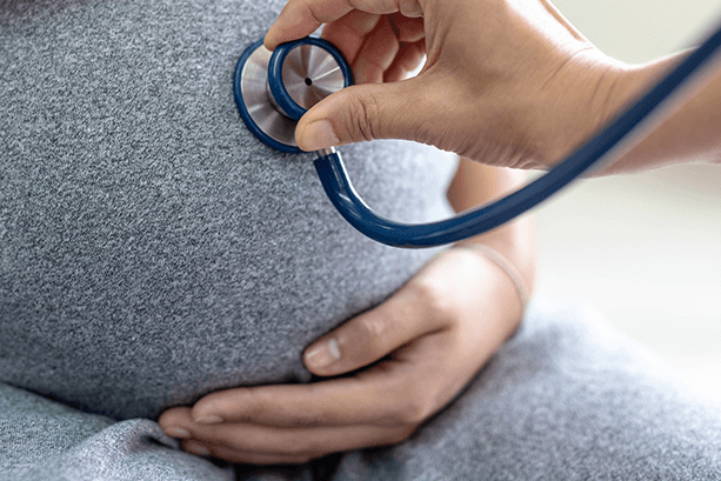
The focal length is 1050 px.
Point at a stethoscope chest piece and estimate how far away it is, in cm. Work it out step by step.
Position in the image: (286, 86)
Endpoints: (245, 121), (333, 46)
Apparent size = sqrt((333 - 245)**2 + (121 - 46)**2) = 116 px
Real size ~ 4.6 cm
Distance from the camera = focal length * real size / apparent size = 1050 * 4.6 / 116 = 41.6 cm
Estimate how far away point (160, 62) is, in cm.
41.0
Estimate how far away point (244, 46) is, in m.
0.422
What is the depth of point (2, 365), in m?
0.426
